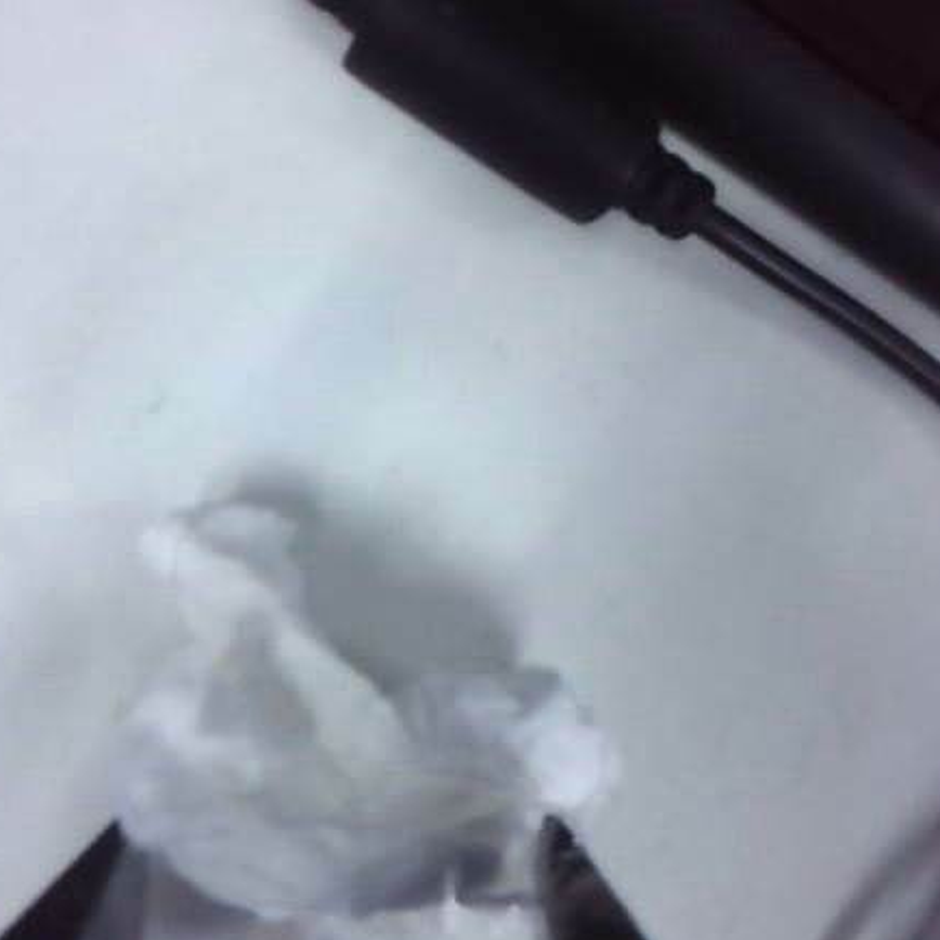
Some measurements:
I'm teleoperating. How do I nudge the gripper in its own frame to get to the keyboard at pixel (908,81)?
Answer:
It's 6.2 cm right, 5.8 cm up and 5.7 cm forward.
